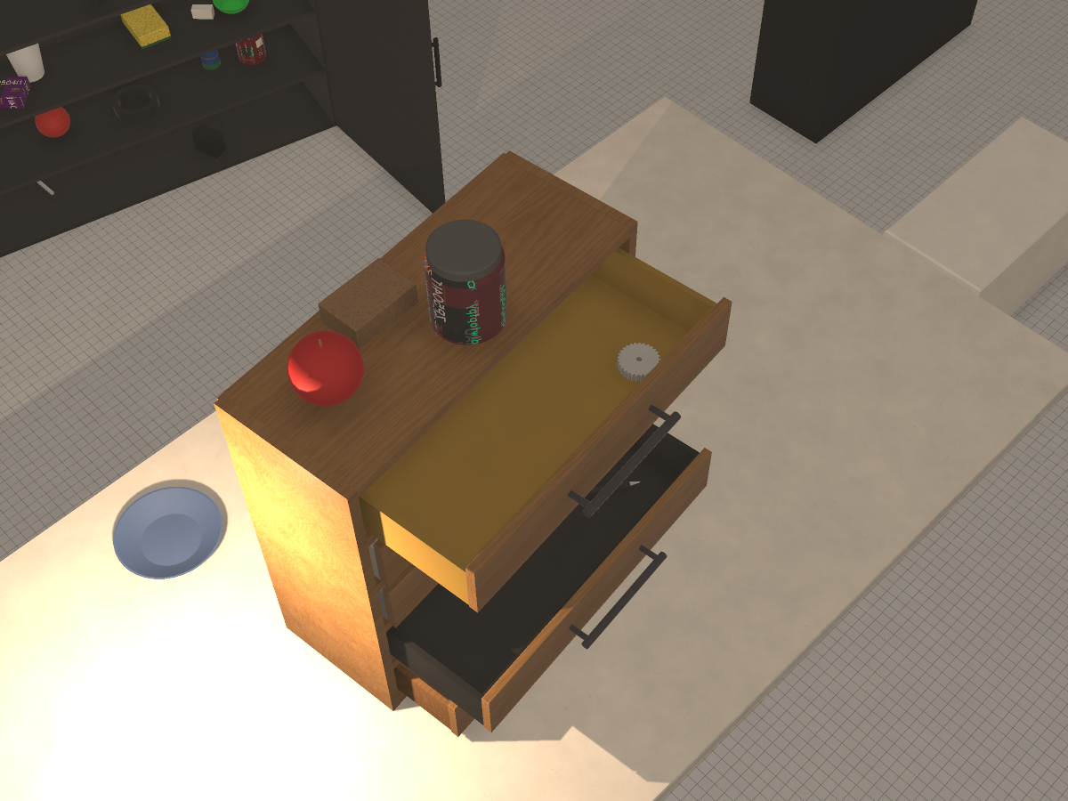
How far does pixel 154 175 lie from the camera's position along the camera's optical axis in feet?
11.039

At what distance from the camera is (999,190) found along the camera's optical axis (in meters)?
2.944

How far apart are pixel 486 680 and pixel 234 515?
513 millimetres

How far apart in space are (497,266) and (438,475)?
25.3 centimetres

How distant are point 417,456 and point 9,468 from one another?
1586 millimetres

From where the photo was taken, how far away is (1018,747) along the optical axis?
2480mm

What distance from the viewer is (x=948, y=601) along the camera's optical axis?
2.657 m

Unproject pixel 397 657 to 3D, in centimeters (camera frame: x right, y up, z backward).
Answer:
(-17.4, -32.7, -177.1)

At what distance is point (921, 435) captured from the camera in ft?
6.956

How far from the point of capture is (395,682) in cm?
181.2

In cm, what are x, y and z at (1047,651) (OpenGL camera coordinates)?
(95.5, -46.6, -259.2)

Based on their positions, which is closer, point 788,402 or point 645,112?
point 788,402

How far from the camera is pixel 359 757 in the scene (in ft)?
5.972

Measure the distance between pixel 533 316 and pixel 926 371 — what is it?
0.866 metres

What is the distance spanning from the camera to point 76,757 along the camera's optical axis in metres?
1.825

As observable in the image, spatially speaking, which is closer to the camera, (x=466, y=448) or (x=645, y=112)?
(x=466, y=448)

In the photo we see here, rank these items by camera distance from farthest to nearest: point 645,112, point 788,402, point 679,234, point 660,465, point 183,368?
1. point 183,368
2. point 645,112
3. point 679,234
4. point 788,402
5. point 660,465
